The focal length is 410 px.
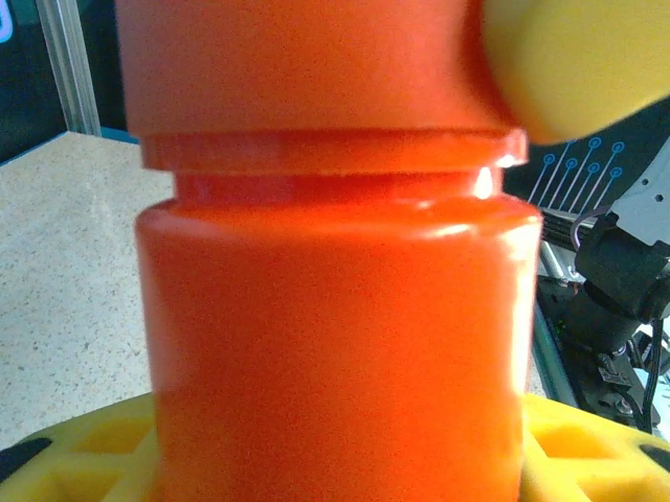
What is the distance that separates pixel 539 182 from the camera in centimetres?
66.7

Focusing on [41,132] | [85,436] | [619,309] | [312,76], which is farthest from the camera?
[41,132]

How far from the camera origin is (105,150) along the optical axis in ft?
2.106

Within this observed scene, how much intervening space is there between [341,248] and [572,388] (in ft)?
1.427

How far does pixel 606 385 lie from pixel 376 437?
441 mm

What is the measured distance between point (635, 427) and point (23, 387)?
0.512 metres

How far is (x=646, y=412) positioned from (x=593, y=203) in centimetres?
41.2

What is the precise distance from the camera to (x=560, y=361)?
0.414m

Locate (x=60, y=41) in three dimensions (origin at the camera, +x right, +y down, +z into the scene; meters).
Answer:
(-0.424, -0.323, 0.622)

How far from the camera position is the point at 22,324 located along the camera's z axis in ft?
1.175

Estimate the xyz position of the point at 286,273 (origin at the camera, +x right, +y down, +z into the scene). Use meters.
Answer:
(-0.005, 0.002, 0.044)

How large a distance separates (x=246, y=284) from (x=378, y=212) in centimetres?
1.7

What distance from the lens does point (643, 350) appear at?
0.431m

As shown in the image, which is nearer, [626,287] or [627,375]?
[626,287]

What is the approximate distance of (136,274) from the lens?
0.429 metres

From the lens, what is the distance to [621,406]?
37.2 centimetres

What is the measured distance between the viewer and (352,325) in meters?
0.045

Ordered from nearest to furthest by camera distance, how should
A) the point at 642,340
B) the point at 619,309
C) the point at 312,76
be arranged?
1. the point at 312,76
2. the point at 619,309
3. the point at 642,340

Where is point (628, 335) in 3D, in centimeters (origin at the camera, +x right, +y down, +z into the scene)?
(29.2, 8.4, 40.1)

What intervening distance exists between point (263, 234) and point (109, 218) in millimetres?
533

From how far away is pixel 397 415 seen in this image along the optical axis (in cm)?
4.7

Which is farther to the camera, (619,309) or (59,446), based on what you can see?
(619,309)

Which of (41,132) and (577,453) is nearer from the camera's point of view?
(577,453)
